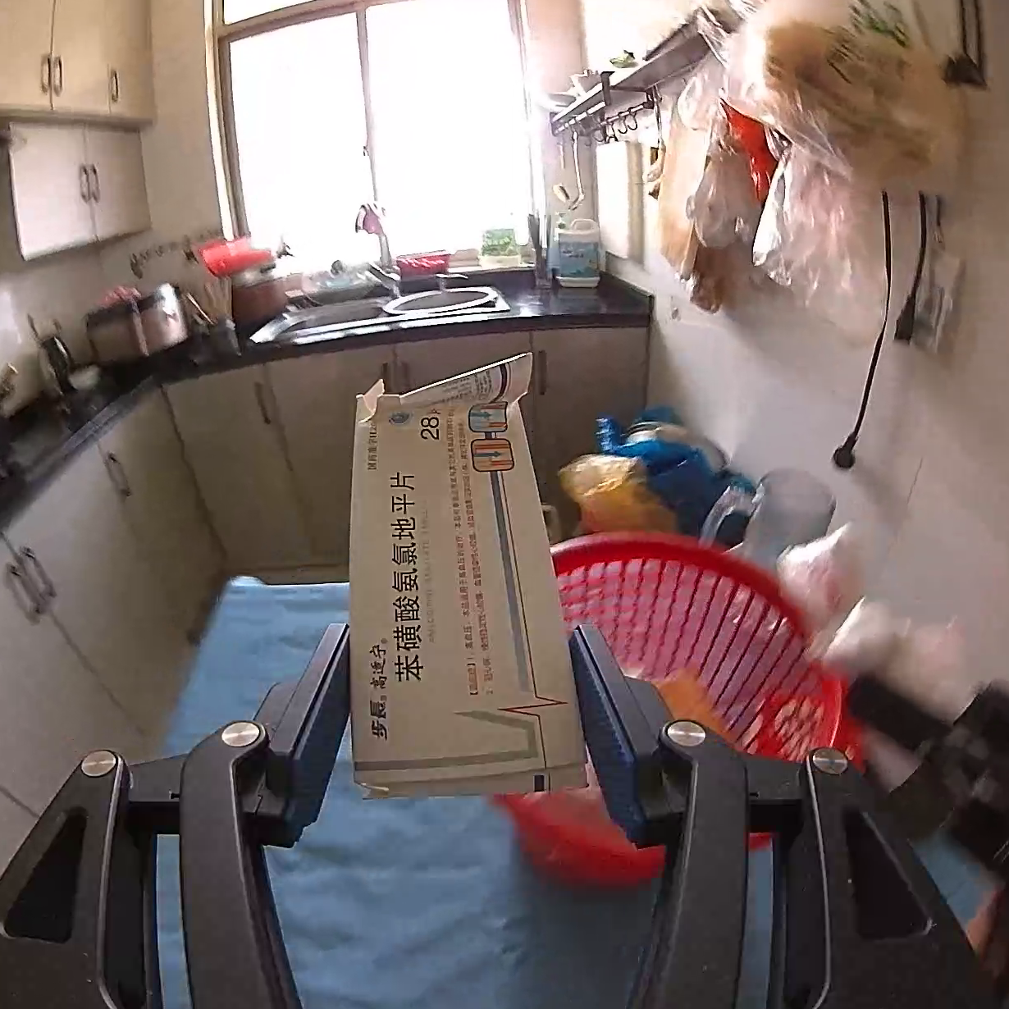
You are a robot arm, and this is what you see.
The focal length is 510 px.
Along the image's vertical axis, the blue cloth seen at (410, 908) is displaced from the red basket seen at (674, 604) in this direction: down.
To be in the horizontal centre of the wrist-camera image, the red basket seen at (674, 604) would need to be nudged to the left.
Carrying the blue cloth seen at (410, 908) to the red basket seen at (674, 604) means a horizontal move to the right in the frame.
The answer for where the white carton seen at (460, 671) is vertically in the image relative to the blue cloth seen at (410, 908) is up.
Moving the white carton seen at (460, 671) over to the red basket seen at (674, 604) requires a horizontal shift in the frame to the right.
